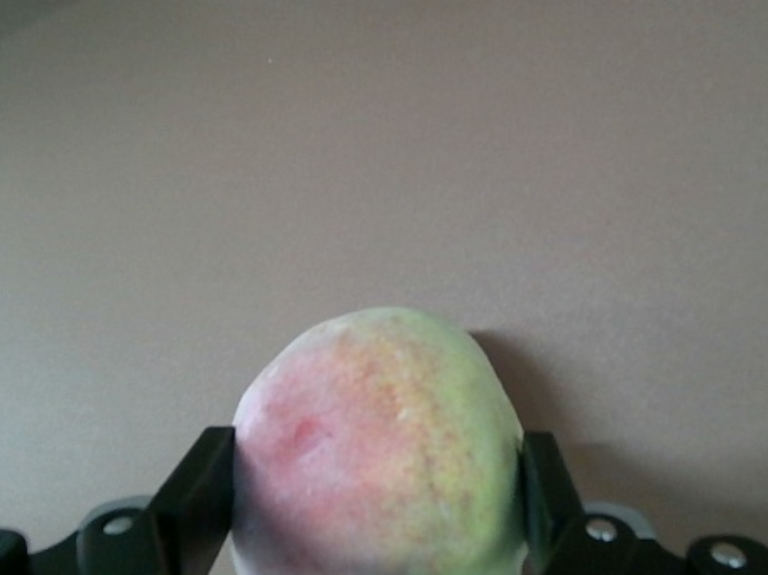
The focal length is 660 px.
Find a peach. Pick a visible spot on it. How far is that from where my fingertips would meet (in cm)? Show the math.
Where the fingertips would meet: at (383, 459), depth ≈ 16.4 cm
Peach: at (379, 428), depth ≈ 13.2 cm
Forward = object depth − fingertip depth = 13.2 − 16.4 = -3.2 cm
Right of the fingertips ≈ 0.1 cm
Down from the fingertips ≈ -1.8 cm
Distance = √(forward² + right² + down²) = √((-3.2)² + 0.1² + (-1.8)²) = 3.7 cm
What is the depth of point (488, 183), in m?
0.211
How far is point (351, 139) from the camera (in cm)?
23.5
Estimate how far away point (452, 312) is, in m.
0.203
